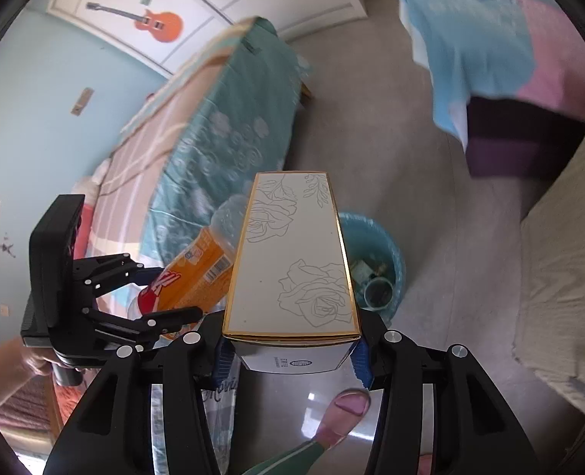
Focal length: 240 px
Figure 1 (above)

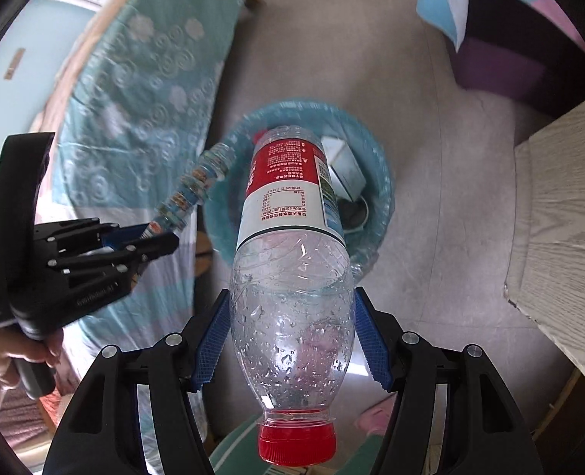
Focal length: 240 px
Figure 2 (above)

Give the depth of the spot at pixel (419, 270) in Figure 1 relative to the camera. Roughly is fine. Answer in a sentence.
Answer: Seen from the camera, the spot at pixel (419, 270) in Figure 1 lies at a depth of 539 mm.
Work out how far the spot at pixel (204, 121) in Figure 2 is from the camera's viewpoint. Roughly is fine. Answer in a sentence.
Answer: Along the camera's viewing axis, the spot at pixel (204, 121) in Figure 2 is 475 mm out.
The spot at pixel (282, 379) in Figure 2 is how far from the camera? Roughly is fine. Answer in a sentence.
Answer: The spot at pixel (282, 379) in Figure 2 appears at a camera distance of 79 mm.
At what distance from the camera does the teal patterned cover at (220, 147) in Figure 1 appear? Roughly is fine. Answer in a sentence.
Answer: The distance between the lens and the teal patterned cover at (220, 147) in Figure 1 is 540 mm.
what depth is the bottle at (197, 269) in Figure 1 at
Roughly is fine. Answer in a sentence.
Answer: The bottle at (197, 269) in Figure 1 has a depth from the camera of 181 mm.
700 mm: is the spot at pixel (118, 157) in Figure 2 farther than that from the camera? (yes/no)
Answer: No.
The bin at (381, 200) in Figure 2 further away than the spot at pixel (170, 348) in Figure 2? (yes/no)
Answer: Yes.
